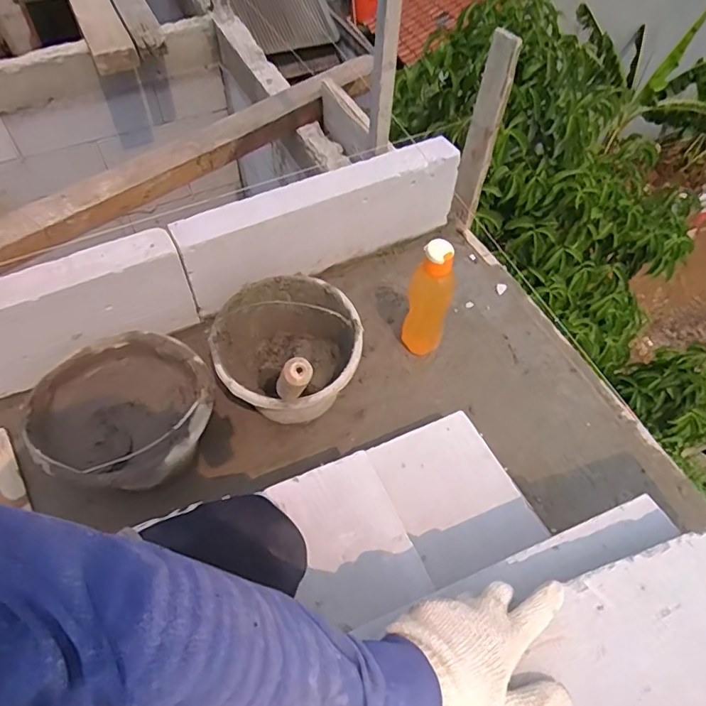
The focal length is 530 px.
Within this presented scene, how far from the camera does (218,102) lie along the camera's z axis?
2259mm

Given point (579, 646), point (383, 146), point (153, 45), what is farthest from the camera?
point (153, 45)

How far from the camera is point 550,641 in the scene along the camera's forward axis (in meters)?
0.474

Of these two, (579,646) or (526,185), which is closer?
(579,646)

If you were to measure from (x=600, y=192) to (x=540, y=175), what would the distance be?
28.7 centimetres

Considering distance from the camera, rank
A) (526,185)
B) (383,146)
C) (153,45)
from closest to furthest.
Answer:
(383,146) < (153,45) < (526,185)

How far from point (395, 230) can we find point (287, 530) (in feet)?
2.449

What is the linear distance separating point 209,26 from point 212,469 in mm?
1940

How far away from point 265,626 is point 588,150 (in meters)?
2.649

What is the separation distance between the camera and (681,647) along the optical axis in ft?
1.560

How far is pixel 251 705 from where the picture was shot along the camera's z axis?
1.059 feet

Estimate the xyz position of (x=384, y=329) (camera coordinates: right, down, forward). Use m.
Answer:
(0.063, -0.047, 1.048)

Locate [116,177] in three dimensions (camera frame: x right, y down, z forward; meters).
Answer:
(-0.579, -0.429, 1.287)

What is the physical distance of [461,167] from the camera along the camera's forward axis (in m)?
1.140

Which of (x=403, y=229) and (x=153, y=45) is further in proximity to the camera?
(x=153, y=45)

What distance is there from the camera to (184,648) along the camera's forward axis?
0.939 ft

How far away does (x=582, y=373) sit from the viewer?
0.996 metres

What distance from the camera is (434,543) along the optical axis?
2.431ft

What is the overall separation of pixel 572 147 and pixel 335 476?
88.76 inches

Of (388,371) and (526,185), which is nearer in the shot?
(388,371)

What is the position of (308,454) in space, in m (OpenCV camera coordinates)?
(-0.076, 0.174, 0.895)

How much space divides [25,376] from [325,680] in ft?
2.529

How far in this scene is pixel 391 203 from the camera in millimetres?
1063
